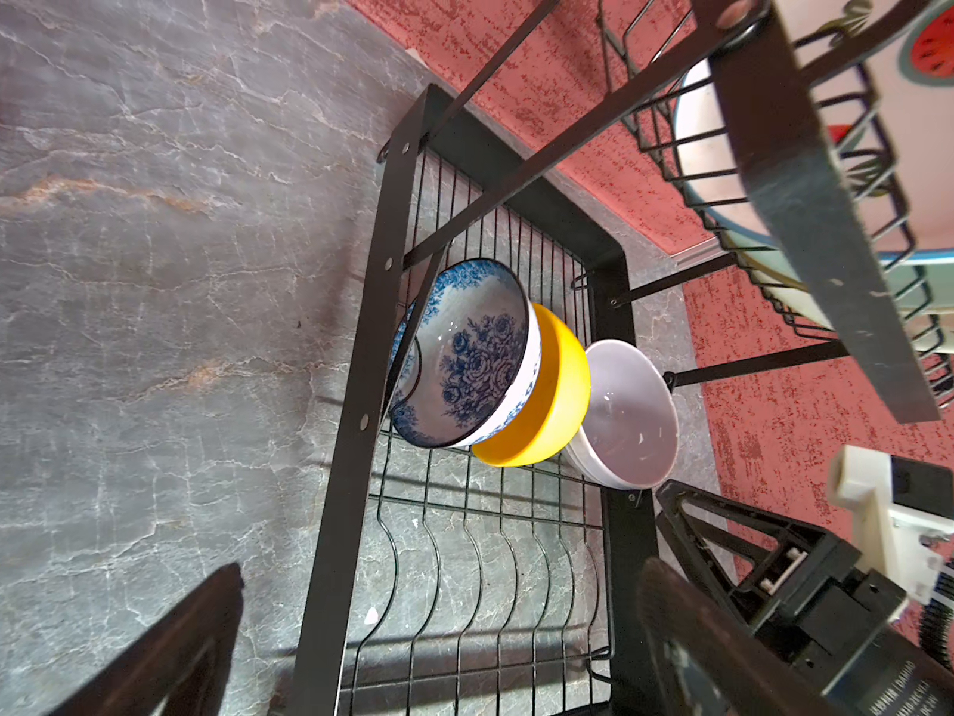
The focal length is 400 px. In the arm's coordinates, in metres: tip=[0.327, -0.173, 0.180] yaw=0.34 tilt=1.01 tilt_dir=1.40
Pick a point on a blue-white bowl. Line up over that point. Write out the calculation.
Blue-white bowl: pixel (467, 381)
Going straight down, the gripper lands at: (245, 552)
Offset right in the image ≈ 0.124 m
Offset up in the image ≈ 0.101 m
Image right, in the arm's axes = (cos(yaw), sin(yaw)) = (cos(0.34), sin(0.34)) = (0.943, 0.333)
Image up, in the arm's axes = (-sin(yaw), cos(yaw)) = (-0.333, 0.943)
Move = offset right · image right + offset up · image up = 0.124 · (0.943, 0.333) + 0.101 · (-0.333, 0.943) = (0.083, 0.137) m
Target = tip + move = (0.327, -0.173) + (0.083, 0.137) = (0.410, -0.036) m
Distance to move = √(0.083² + 0.137²) = 0.160 m
Lined up before the move (within 0.02 m)? 0.160 ≥ 0.02, so no
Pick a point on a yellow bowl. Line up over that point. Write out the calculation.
Yellow bowl: pixel (538, 434)
Going straight down, the gripper lands at: (245, 552)
Offset right in the image ≈ 0.143 m
Offset up in the image ≈ 0.061 m
Image right, in the arm's axes = (cos(yaw), sin(yaw)) = (cos(0.34), sin(0.34)) = (0.943, 0.333)
Image up, in the arm's axes = (-sin(yaw), cos(yaw)) = (-0.333, 0.943)
Move = offset right · image right + offset up · image up = 0.143 · (0.943, 0.333) + 0.061 · (-0.333, 0.943) = (0.115, 0.105) m
Target = tip + move = (0.327, -0.173) + (0.115, 0.105) = (0.442, -0.068) m
Distance to move = √(0.115² + 0.105²) = 0.156 m
Lined up before the move (within 0.02 m)? 0.156 ≥ 0.02, so no
